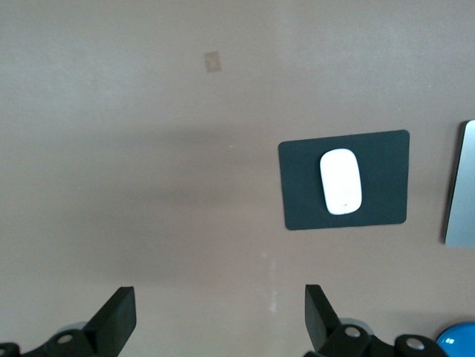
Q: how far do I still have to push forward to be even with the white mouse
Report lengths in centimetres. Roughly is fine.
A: Estimated 32 cm.
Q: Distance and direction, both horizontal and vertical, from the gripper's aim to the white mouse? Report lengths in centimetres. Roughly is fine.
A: About 17 cm right and 6 cm up.
